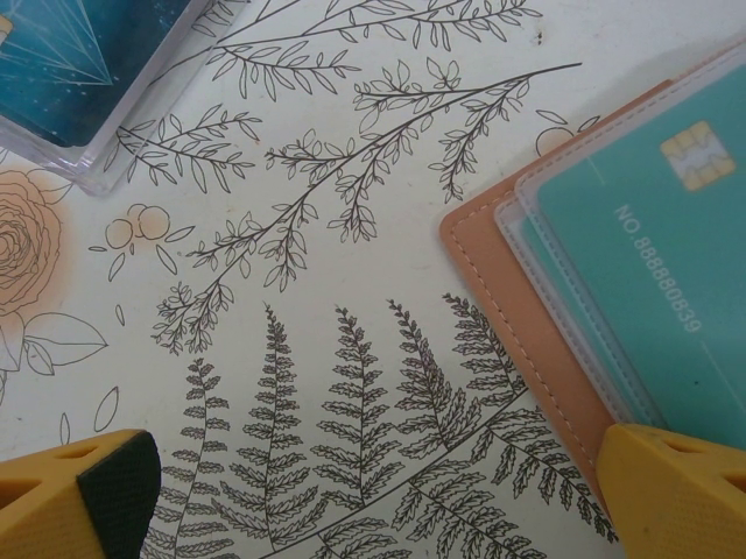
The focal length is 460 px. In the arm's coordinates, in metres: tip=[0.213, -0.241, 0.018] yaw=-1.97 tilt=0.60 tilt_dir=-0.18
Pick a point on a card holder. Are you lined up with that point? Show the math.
Card holder: at (509, 305)
Spot straight below the gripper: (385, 438)
Error right in the picture ≈ 0.029 m
Error up in the picture ≈ 0.030 m
Picture right, in the arm's axes = (cos(yaw), sin(yaw)) = (cos(-1.97), sin(-1.97)) = (-0.389, -0.921)
Picture up, in the arm's axes = (-sin(yaw), cos(yaw)) = (0.921, -0.389)
Move = error right * picture right + error up * picture up = 0.029 * (-0.389, -0.921) + 0.030 * (0.921, -0.389) = (0.016, -0.038) m
New position = tip + move = (0.213, -0.241) + (0.016, -0.038) = (0.229, -0.279) m
Length of the move = sqrt(0.016^2 + (-0.038)^2) = 0.041 m
Lined up (within 0.02 m)? 0.041 >= 0.02, so no
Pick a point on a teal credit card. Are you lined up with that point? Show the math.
Teal credit card: at (653, 268)
Spot straight below the gripper: (385, 438)
Error right in the picture ≈ 0.056 m
Error up in the picture ≈ 0.035 m
Picture right, in the arm's axes = (cos(yaw), sin(yaw)) = (cos(-1.97), sin(-1.97)) = (-0.389, -0.921)
Picture up, in the arm's axes = (-sin(yaw), cos(yaw)) = (0.921, -0.389)
Move = error right * picture right + error up * picture up = 0.056 * (-0.389, -0.921) + 0.035 * (0.921, -0.389) = (0.010, -0.065) m
New position = tip + move = (0.213, -0.241) + (0.010, -0.065) = (0.223, -0.306) m
Length of the move = sqrt(0.010^2 + (-0.065)^2) = 0.066 m
Lined up (within 0.02 m)? 0.066 >= 0.02, so no
